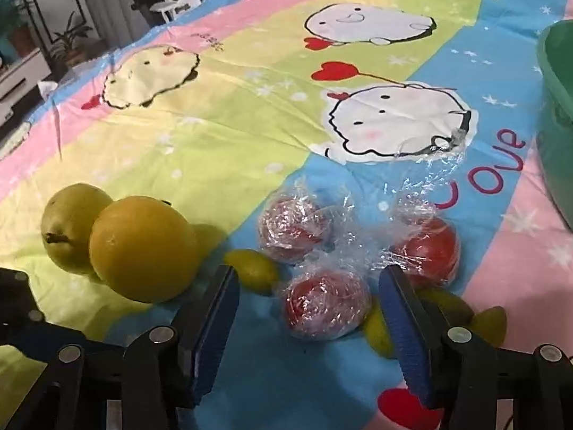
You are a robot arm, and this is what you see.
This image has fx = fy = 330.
The width of the plastic-wrapped red fruit is 4 cm.
The camera is separated from the striped cartoon-print cloth by 25 cm.
